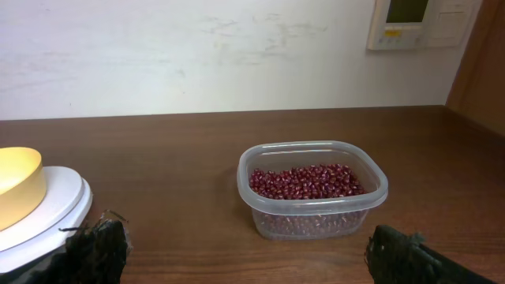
* **TCP to the scale seen at <32, 237> along tool axis:** 12.8 cm
* **the scale seen at <32, 237> side-to-side offset:** Left by 23.1 cm
